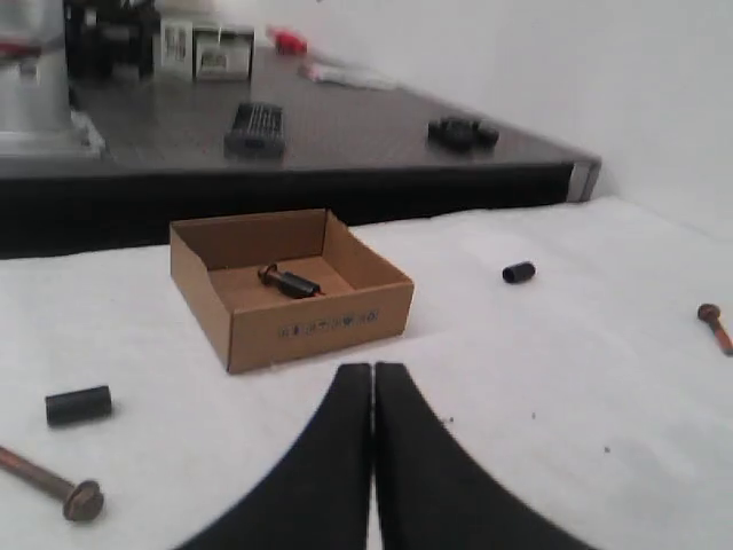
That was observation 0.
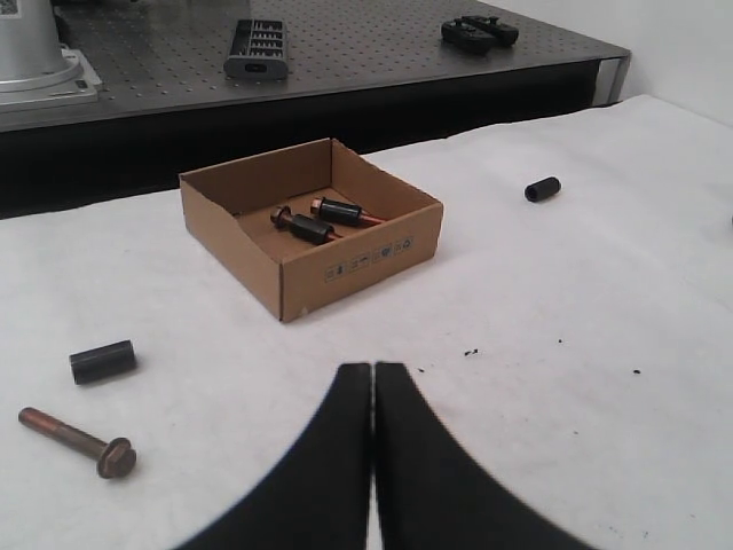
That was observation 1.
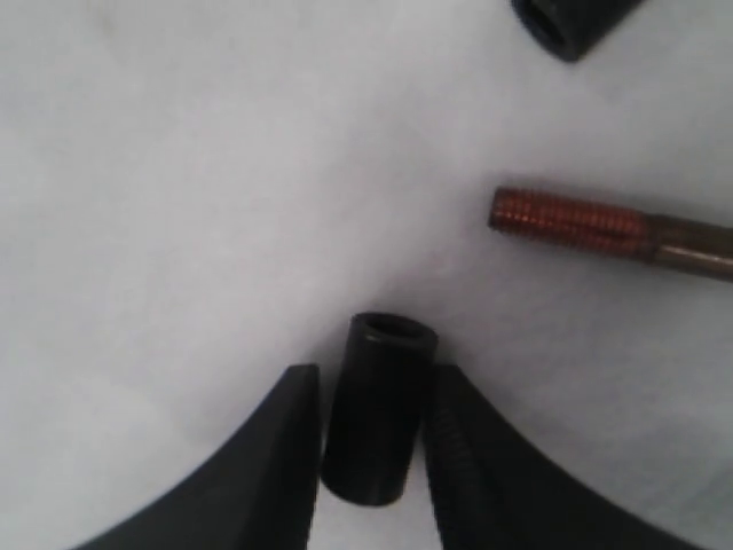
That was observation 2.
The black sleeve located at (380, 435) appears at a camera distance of eleven centimetres.
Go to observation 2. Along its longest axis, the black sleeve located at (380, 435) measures four centimetres.
